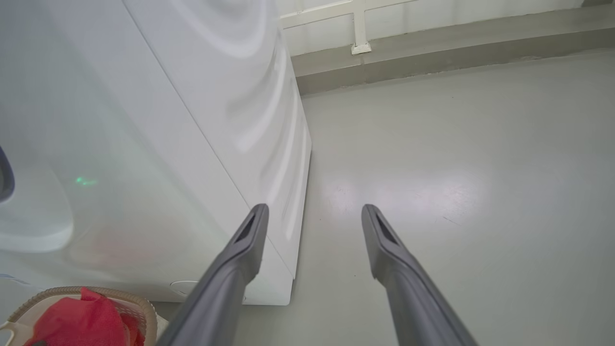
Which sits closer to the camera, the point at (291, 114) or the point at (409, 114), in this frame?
The point at (291, 114) sits closer.
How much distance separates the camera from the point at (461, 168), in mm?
It's about 535 mm away.
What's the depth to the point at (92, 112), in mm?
Approximately 125 mm.
